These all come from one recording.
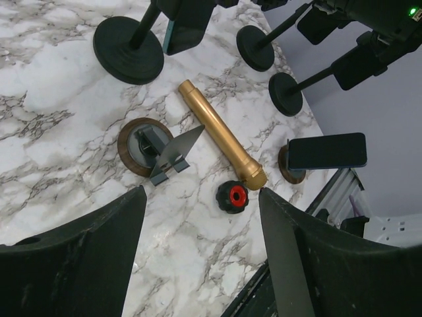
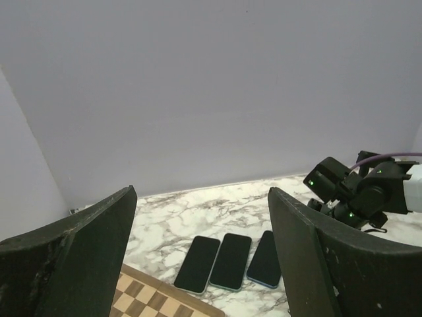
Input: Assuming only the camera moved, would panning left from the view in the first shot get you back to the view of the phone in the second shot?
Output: no
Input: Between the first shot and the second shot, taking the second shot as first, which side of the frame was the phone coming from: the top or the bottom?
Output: the bottom
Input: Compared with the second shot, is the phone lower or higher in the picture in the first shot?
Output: higher
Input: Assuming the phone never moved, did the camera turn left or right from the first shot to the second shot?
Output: right
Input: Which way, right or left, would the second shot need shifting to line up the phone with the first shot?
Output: right
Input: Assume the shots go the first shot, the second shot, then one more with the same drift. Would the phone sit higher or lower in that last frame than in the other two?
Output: lower
